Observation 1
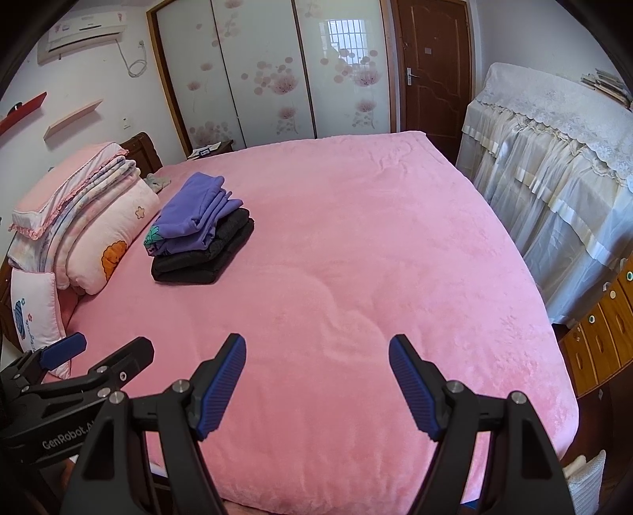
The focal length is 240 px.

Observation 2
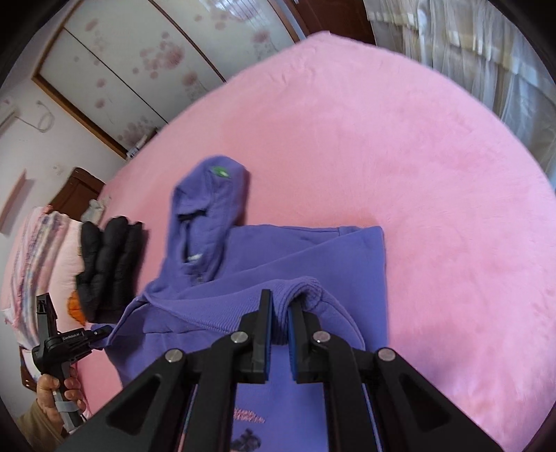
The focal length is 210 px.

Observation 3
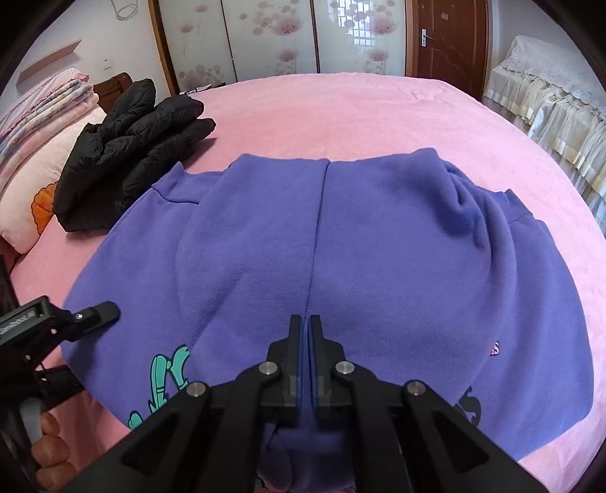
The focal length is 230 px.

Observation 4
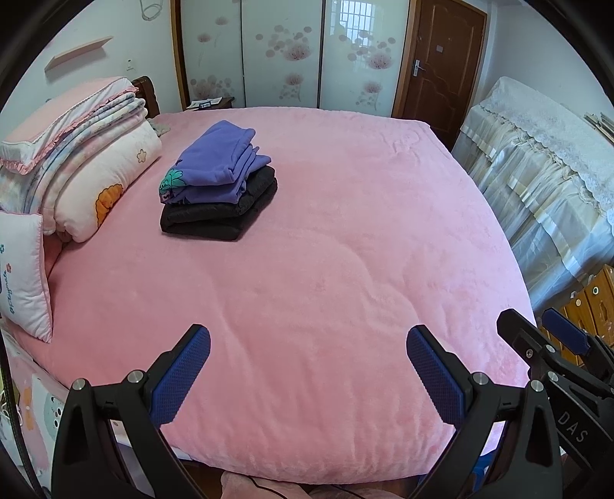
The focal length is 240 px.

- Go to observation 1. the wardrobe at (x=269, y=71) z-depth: 59.9 inches
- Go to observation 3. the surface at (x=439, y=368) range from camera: 3.8 inches
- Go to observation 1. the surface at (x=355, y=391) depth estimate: 15.3 inches
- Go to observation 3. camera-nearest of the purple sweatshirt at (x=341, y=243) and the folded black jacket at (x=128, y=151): the purple sweatshirt
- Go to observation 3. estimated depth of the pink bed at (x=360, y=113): 16.3 inches
